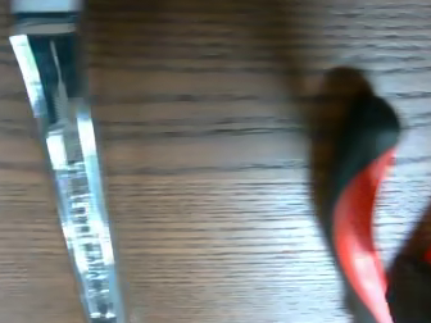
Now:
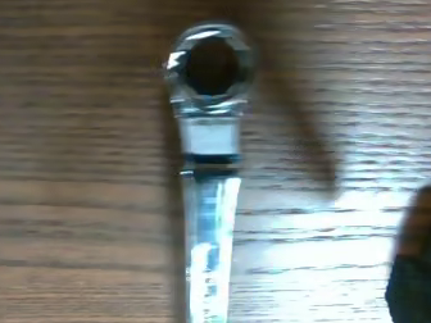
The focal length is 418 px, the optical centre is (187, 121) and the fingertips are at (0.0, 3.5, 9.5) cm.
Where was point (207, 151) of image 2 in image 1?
[42, 8]
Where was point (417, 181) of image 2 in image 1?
[326, 61]
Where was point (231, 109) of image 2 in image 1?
out of view
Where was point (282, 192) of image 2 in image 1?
[167, 74]
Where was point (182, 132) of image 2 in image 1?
out of view
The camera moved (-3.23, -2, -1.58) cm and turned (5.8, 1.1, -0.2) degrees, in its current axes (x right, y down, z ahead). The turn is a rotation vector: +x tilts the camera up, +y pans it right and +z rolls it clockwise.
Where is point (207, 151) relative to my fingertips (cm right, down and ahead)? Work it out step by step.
In image 1: (42, 8)
Lens distortion: small
Corrected for the turn = (42, 8) rotated by (-5.8, -1.1, 0.2) degrees = (37, 51)
Disparity in x = 37 - 207 = -170 px
Pixels from centre = 37 - 187 = -150 px
Depth = (focal length × move right - pixels from centre × move ahead) / disparity = (418 × (-3.23) - (-150) × (-1.58)) / (-170) = (-1350.14 - 237) / (-170) = -1587.14 / (-170) = 9.3 cm
Right of the camera = (x - centre x) × depth / focal length = (207 - 187) × 9.3 / 418 = 0.4 cm
Down from the camera = (y - centre y) × depth / focal length = (151 - 121) × 9.3 / 418 = 0.7 cm
From the fingertips = (right, down, depth) - fingertips = (0.4, 0.7, 9.3) - (0.0, 3.5, 9.5) = (0.4, -2.8, -0.2) cm
Between the fingers? no
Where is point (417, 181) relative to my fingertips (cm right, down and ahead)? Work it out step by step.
In image 1: (326, 61)
Lens distortion: small
Corrected for the turn = (326, 61) rotated by (-5.8, -1.1, 0.2) degrees = (316, 104)
Disparity in x = 316 - 417 = -101 px
Pixels from centre = 316 - 187 = 129 px
Depth = (focal length × move right - pixels from centre × move ahead) / disparity = (418 × (-3.23) - 129 × (-1.58)) / (-101) = (-1350.14 - (-203.82)) / (-101) = -1146.32 / (-101) = 11.3 cm
Right of the camera = (x - centre x) × depth / focal length = (417 - 187) × 11.3 / 418 = 6.2 cm
Down from the camera = (y - centre y) × depth / focal length = (181 - 121) × 11.3 / 418 = 1.6 cm
From the fingertips = (right, down, depth) - fingertips = (6.2, 1.6, 11.3) - (0.0, 3.5, 9.5) = (6.2, -1.9, 1.8) cm
Between the fingers? no
